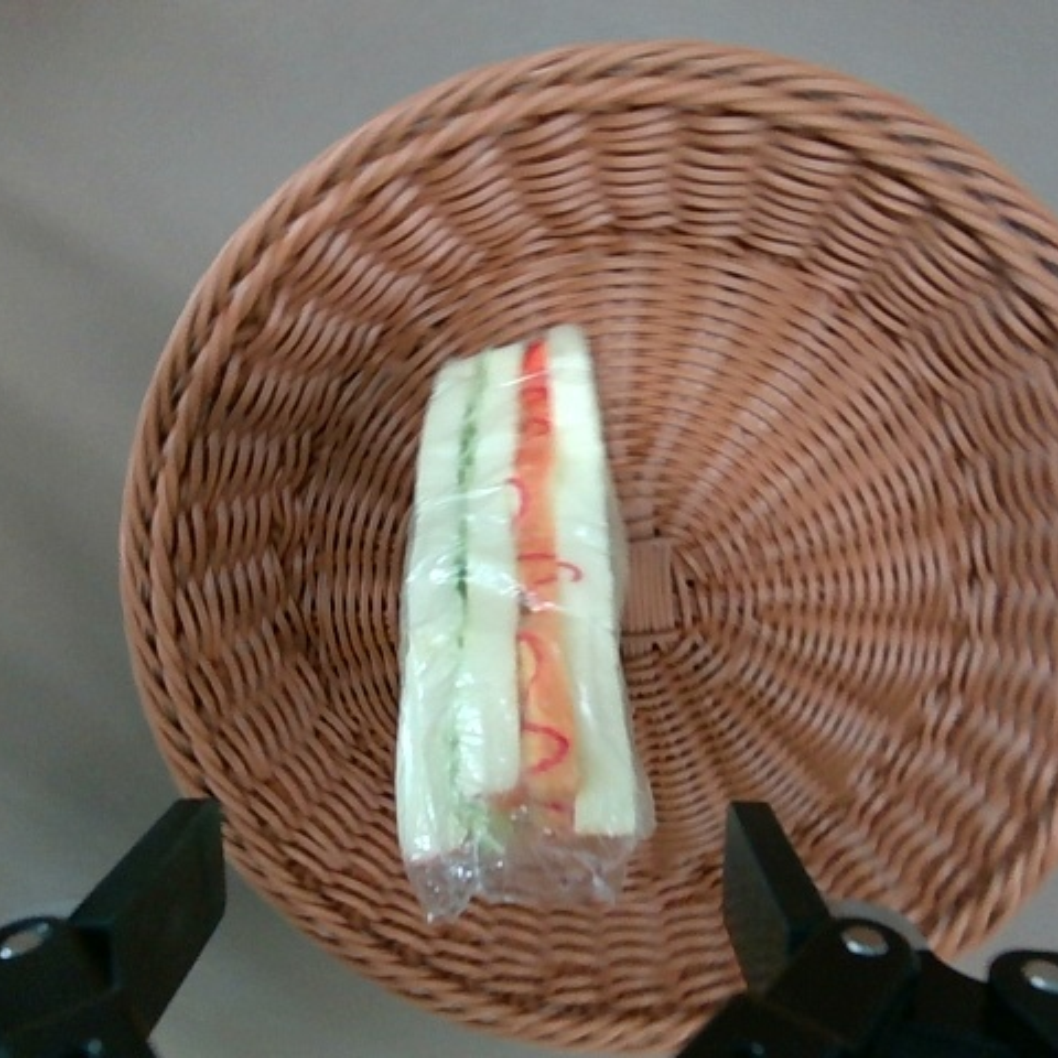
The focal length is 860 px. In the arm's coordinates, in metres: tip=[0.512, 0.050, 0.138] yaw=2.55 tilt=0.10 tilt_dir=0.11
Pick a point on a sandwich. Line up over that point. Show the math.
Sandwich: at (512, 607)
Where the gripper would land: (484, 796)
Offset right in the image: about 0.003 m
Offset up in the image: about 0.028 m
Image right, in the arm's axes = (cos(yaw), sin(yaw)) = (cos(2.55), sin(2.55)) = (-0.830, 0.558)
Image up, in the arm's axes = (-sin(yaw), cos(yaw)) = (-0.558, -0.830)
Move = offset right * image right + offset up * image up = 0.003 * (-0.830, 0.558) + 0.028 * (-0.558, -0.830) = (-0.018, -0.022) m
Goal = tip + move = (0.512, 0.050) + (-0.018, -0.022) = (0.494, 0.028) m
Distance to move = sqrt((-0.018)^2 + (-0.022)^2) = 0.028 m
Lined up to begin with (within 0.02 m)? 0.028 >= 0.02, so no
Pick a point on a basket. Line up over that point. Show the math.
Basket: at (893, 439)
Where the gripper would land: (484, 796)
Offset right in the image: about 0.114 m
Offset up in the image: about 0.057 m
Image right, in the arm's axes = (cos(yaw), sin(yaw)) = (cos(2.55), sin(2.55)) = (-0.830, 0.558)
Image up, in the arm's axes = (-sin(yaw), cos(yaw)) = (-0.558, -0.830)
Move = offset right * image right + offset up * image up = 0.114 * (-0.830, 0.558) + 0.057 * (-0.558, -0.830) = (-0.126, 0.016) m
Goal = tip + move = (0.512, 0.050) + (-0.126, 0.016) = (0.386, 0.066) m
Distance to move = sqrt((-0.126)^2 + 0.016^2) = 0.127 m
Lined up to begin with (within 0.02 m)? 0.127 >= 0.02, so no
